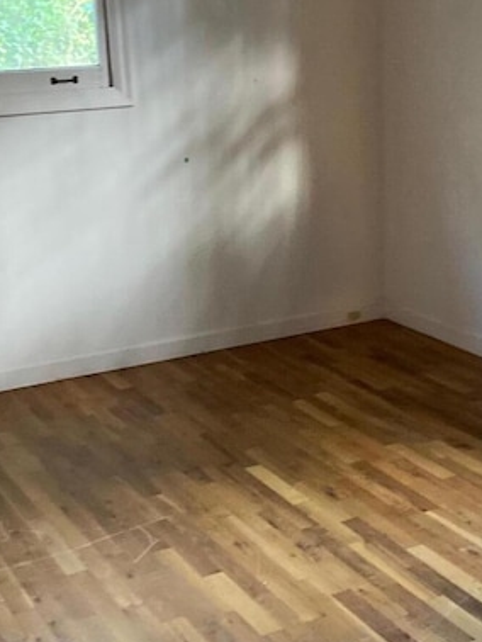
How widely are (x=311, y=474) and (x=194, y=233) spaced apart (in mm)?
1494

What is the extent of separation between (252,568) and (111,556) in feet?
1.33

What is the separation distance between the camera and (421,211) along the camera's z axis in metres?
5.02

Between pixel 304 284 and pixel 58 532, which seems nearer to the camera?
pixel 58 532

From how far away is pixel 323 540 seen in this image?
129 inches

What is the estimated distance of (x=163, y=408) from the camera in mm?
4379

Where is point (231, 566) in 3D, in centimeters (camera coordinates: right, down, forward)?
(-2, 66, 316)

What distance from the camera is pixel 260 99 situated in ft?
16.1

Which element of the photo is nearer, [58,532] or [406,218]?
[58,532]

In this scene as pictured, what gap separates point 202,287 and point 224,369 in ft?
1.28

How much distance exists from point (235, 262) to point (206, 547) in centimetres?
194

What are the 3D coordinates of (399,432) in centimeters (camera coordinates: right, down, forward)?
(55, 39, 405)

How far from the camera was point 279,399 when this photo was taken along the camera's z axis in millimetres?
4414

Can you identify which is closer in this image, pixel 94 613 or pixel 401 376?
pixel 94 613

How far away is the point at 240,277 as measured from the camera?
503 centimetres

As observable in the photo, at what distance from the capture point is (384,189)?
5.24 m

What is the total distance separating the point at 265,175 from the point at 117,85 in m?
0.75

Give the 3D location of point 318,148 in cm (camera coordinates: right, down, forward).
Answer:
(34, -75, 507)

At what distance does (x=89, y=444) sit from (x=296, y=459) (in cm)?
74

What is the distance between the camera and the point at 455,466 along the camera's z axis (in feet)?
12.3

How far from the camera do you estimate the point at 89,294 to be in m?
4.74
